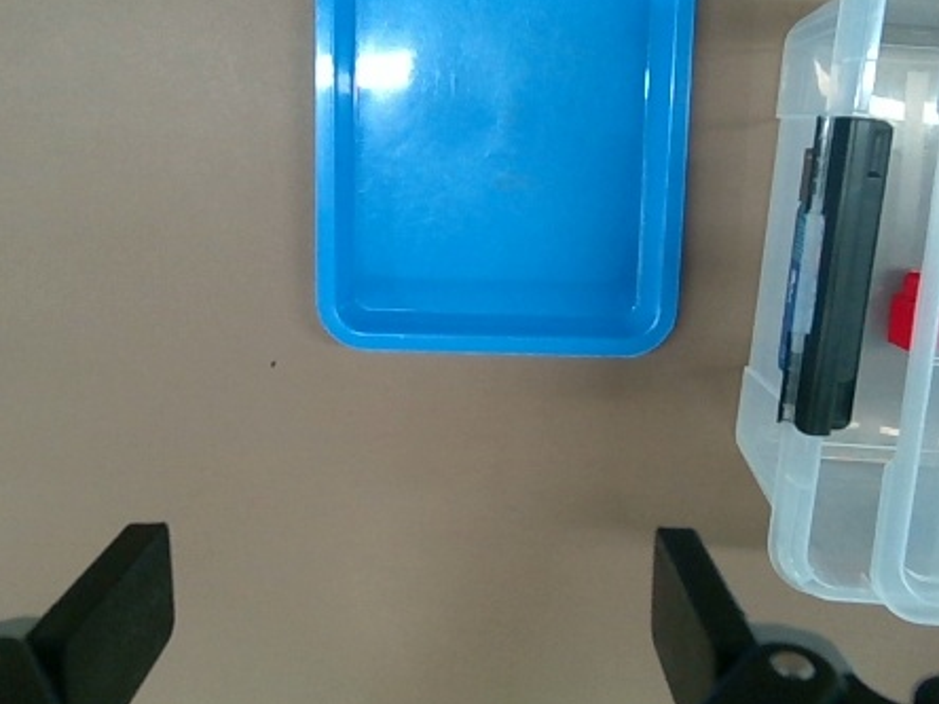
Q1. Between saying the latch is on the photo's right and saying it is on the photo's left, which is the mistake, the second or the first? Return JSON.
A1. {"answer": "the second"}

Q2. Starting from the middle of the photo, should the arm slide left or right to avoid the latch? Return JSON.
A2. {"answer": "left"}

